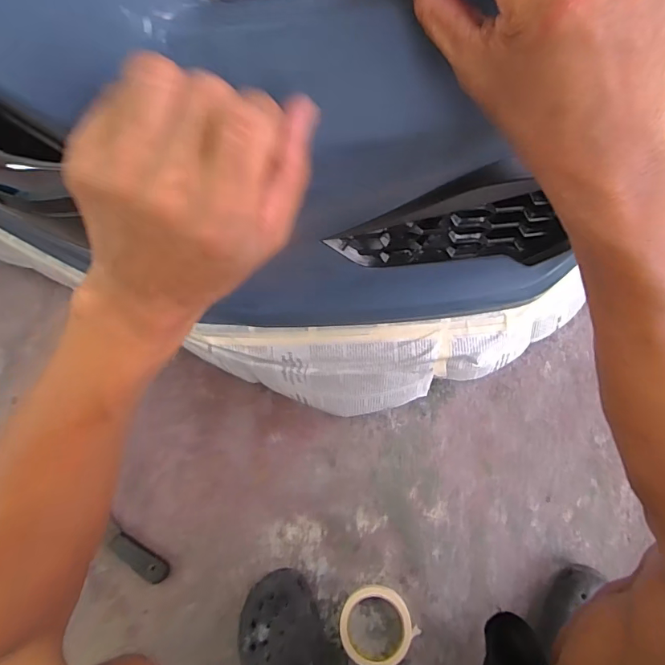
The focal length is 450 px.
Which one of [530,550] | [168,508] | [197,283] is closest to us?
[197,283]

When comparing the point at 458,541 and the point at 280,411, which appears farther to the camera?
the point at 280,411

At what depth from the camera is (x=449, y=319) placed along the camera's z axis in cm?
58.0

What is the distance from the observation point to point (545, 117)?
177 mm

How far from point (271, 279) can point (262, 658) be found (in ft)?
1.711

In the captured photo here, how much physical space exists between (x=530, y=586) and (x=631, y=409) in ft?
1.762

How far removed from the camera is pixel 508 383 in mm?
739

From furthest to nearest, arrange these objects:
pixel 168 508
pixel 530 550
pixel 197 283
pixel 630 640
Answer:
1. pixel 168 508
2. pixel 530 550
3. pixel 630 640
4. pixel 197 283

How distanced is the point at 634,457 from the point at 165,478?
0.688 meters

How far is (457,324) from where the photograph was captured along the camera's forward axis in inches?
22.77

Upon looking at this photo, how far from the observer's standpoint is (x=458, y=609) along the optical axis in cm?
65.8

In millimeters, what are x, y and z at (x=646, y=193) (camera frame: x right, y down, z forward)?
(140, -62, 192)

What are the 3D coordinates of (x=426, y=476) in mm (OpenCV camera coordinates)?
(150, 227, 712)

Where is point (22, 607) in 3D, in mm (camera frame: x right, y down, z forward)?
(-173, 154, 268)

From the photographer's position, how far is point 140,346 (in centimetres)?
24.5

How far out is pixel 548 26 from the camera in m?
0.148

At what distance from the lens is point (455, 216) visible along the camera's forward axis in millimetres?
487

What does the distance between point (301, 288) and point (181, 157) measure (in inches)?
14.24

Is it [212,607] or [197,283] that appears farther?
[212,607]

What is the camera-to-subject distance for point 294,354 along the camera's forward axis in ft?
1.971

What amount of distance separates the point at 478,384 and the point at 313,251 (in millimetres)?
397

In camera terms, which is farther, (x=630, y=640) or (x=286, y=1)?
(x=630, y=640)

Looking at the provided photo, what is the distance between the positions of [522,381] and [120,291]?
26.28 inches
